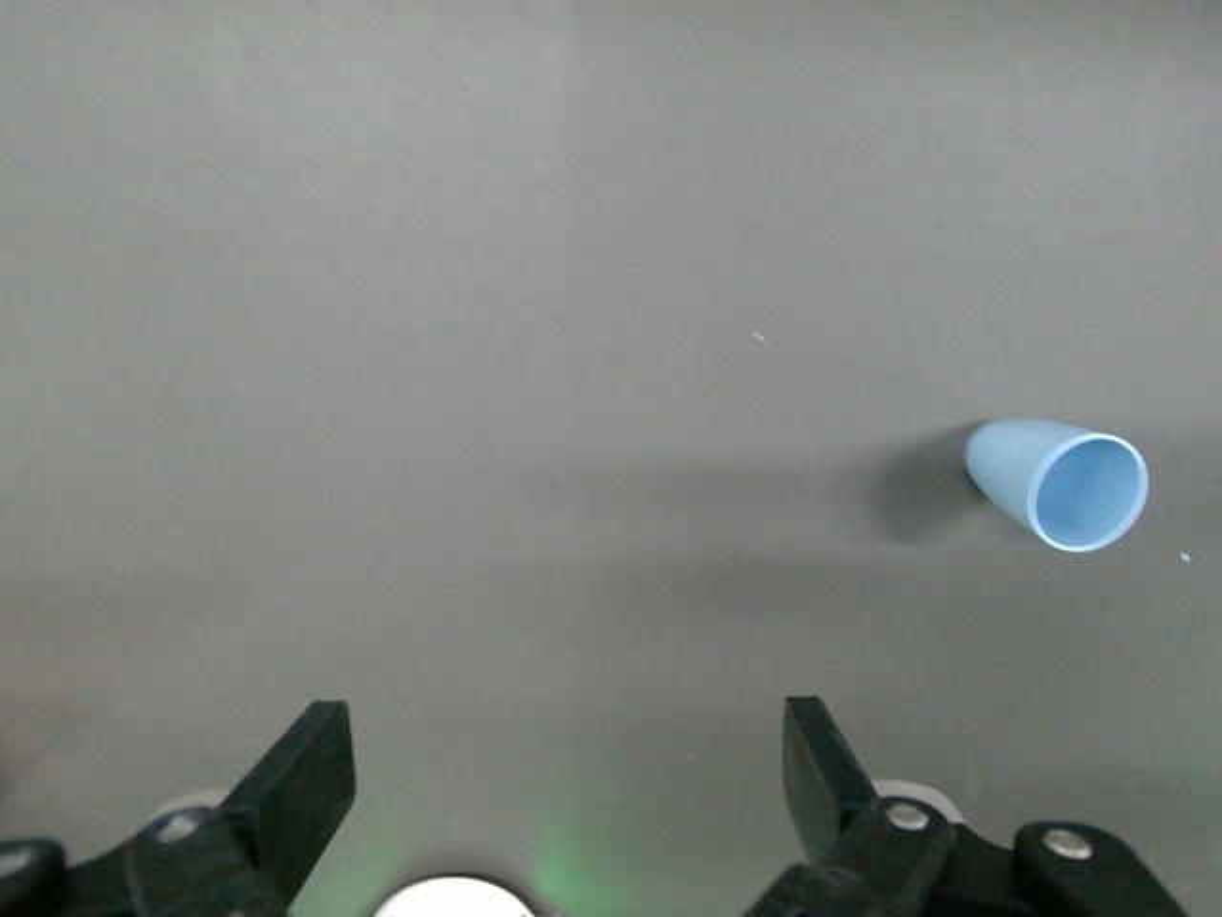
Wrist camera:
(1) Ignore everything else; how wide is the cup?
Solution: 0.076 m
